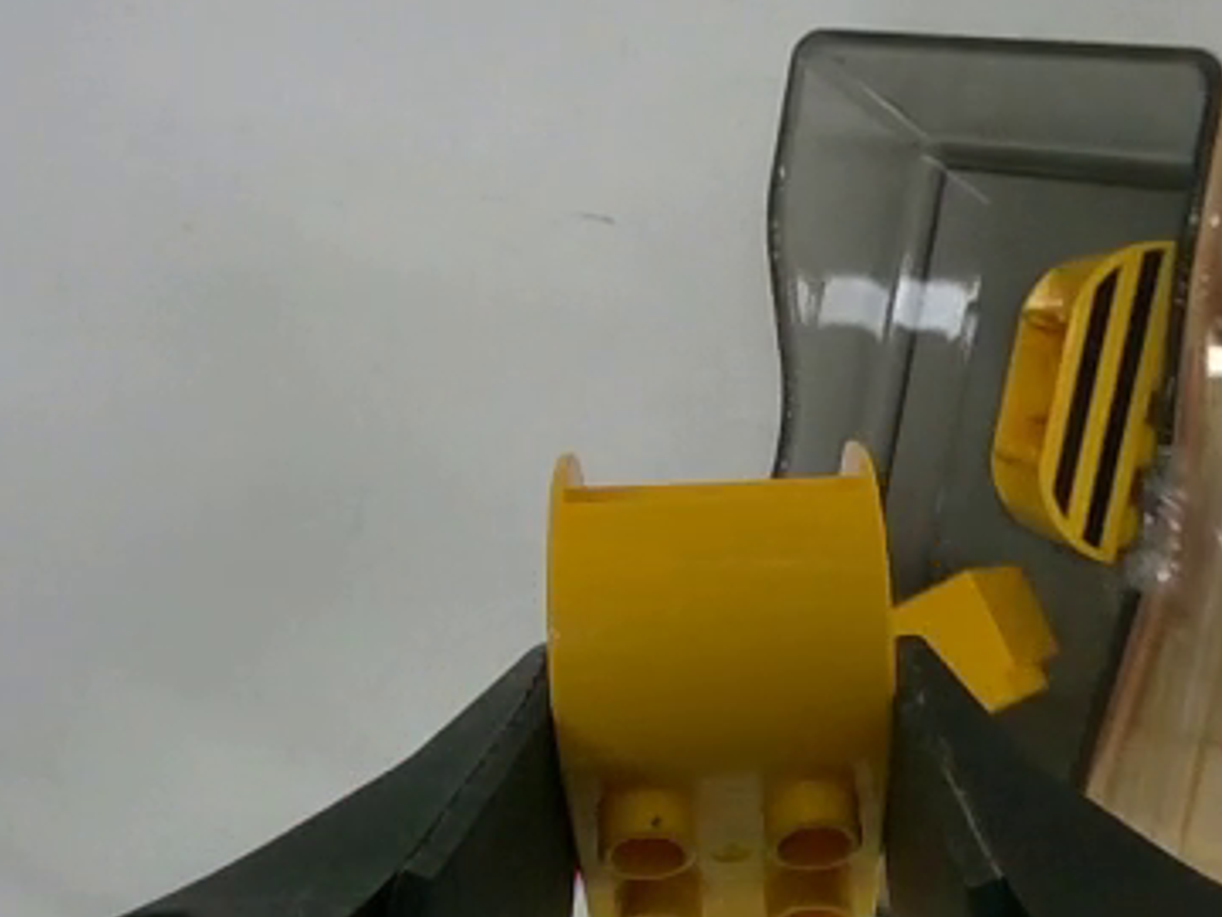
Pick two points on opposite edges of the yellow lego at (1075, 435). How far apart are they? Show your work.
Actual size: about 5.5 cm
Edge pixels: (1055, 539), (1112, 255)
Size in the image = sqrt((1112 - 1055)^2 + (539 - 255)^2) = 290 px
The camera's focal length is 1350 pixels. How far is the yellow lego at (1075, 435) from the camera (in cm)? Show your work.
Depth = focal length * actual size / size in the image = 1350 * 5.5 / 290 = 25.6 cm
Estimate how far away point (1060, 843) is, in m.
0.088
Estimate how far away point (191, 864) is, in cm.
40.4
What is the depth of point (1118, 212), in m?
0.287
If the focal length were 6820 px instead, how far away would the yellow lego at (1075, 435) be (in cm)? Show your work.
Depth = focal length * actual size / size in the image = 6820 * 5.5 / 290 = 129.3 cm
